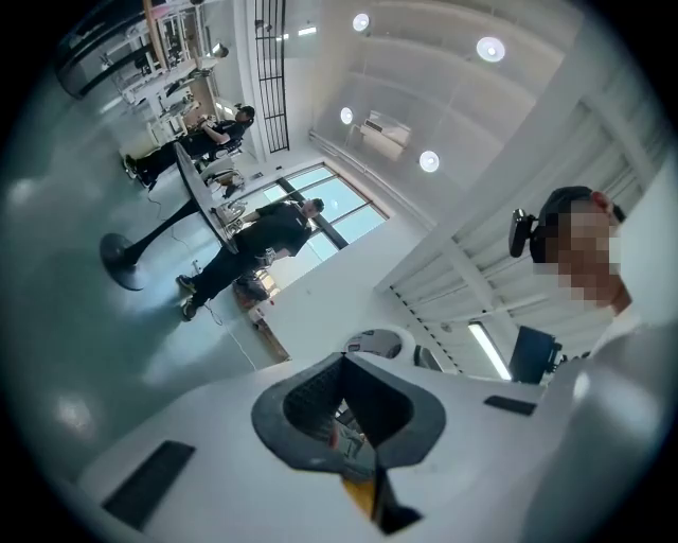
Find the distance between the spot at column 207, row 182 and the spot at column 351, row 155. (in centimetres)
Somewhere around 478.4 centimetres.
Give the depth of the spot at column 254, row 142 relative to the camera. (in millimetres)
I'd estimate 4238 millimetres.
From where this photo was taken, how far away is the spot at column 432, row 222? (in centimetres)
Depth: 412.3 centimetres.
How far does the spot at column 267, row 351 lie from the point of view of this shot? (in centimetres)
231.1 centimetres or so.
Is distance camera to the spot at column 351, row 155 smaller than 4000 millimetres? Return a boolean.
False
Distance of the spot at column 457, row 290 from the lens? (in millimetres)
Roughly 2067 millimetres.
